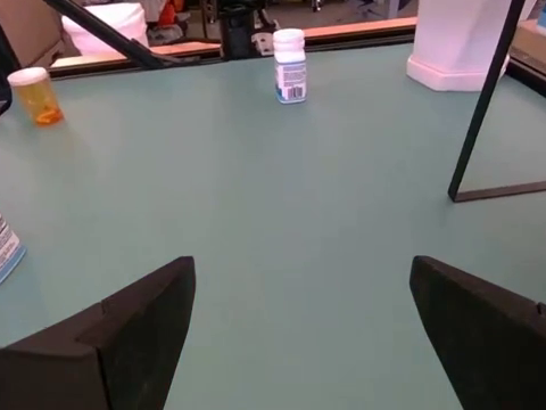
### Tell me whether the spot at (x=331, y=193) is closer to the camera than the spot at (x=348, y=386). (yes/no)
No.

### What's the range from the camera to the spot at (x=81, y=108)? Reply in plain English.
In camera coordinates, the spot at (x=81, y=108) has a depth of 511 mm.

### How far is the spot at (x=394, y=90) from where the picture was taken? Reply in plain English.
The camera sees the spot at (x=394, y=90) at a depth of 491 mm.

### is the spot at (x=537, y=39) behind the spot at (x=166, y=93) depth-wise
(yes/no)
No.

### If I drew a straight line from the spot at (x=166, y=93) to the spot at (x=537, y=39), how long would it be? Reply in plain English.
The 3D distance between the spot at (x=166, y=93) and the spot at (x=537, y=39) comes to 443 mm.

